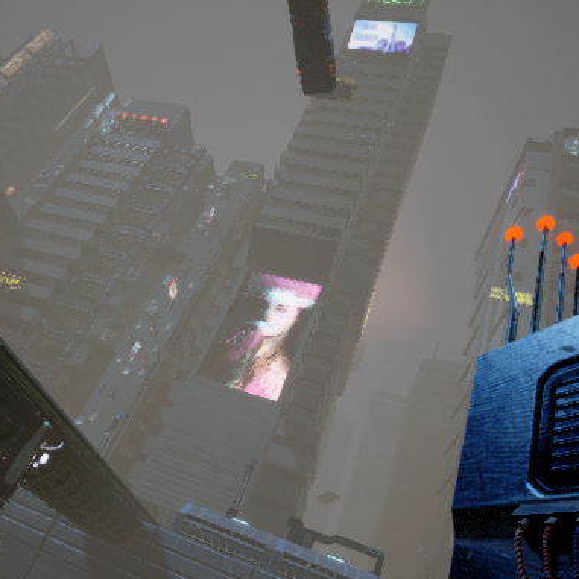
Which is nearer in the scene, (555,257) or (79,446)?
(79,446)

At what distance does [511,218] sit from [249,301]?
40291 mm

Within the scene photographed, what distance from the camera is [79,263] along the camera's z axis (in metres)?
53.9

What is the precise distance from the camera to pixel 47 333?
157 feet

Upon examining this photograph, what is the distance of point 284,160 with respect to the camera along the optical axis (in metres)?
71.8

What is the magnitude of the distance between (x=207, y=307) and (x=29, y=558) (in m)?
41.5

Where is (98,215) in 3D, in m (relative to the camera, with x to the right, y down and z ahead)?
(-23.23, -8.76, 57.66)

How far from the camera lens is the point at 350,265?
58.3 m

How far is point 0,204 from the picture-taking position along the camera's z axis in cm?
5294

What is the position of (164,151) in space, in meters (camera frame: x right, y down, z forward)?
(-17.16, -18.13, 66.95)

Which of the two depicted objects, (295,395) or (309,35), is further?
(295,395)

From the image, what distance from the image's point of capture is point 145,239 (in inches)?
2228

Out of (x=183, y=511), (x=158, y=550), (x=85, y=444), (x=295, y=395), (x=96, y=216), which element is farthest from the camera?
(x=96, y=216)

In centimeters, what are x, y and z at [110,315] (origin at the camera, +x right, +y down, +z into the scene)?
(-1991, 289, 5152)

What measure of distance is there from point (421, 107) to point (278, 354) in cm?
4127

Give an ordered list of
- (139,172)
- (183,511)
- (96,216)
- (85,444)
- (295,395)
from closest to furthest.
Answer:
1. (85,444)
2. (183,511)
3. (295,395)
4. (96,216)
5. (139,172)

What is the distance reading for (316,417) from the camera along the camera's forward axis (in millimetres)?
47422

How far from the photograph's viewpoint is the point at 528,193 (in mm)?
74208

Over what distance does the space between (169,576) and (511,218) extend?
6978 centimetres

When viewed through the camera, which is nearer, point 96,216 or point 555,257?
point 96,216

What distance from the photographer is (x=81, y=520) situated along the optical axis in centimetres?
2123

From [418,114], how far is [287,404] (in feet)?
168

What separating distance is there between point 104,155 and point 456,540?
71.4m
